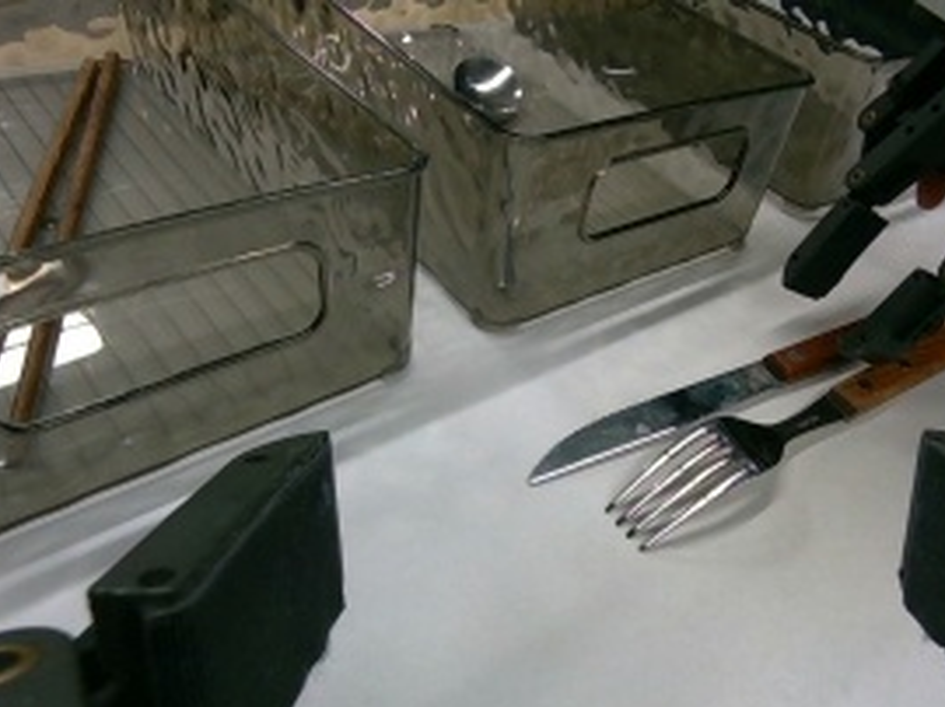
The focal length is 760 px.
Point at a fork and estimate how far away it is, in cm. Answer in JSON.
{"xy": [729, 449], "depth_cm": 23.7}
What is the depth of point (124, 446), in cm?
19.8
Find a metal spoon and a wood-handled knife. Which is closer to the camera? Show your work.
Metal spoon: pixel (488, 85), depth ≈ 38.2 cm
Wood-handled knife: pixel (796, 362), depth ≈ 28.2 cm
Compare the depths: 28.2 < 38.2
Closer: wood-handled knife
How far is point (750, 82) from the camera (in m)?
0.322
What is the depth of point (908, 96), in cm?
26.9
